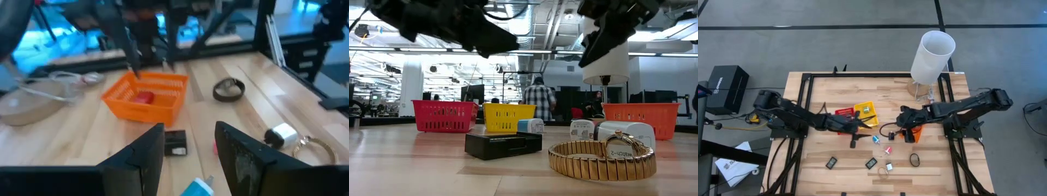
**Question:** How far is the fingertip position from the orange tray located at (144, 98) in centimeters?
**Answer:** 29.6 cm

